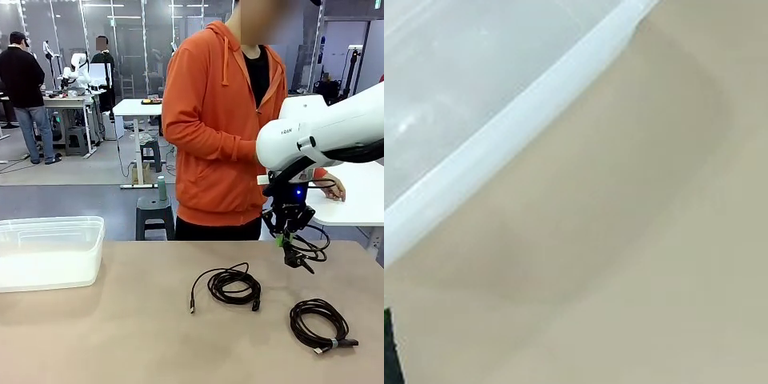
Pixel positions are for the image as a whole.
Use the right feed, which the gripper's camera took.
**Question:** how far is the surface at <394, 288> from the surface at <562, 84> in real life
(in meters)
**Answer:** 0.193 metres.

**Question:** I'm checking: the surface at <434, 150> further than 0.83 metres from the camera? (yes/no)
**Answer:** No.

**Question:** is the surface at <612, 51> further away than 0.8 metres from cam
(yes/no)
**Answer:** No.

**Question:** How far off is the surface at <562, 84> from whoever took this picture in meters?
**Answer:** 0.432 metres.

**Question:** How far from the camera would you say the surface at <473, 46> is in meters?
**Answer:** 0.536 metres.

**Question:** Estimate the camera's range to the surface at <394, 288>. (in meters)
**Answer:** 0.485 metres.

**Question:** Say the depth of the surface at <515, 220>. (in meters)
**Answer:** 0.501 metres.

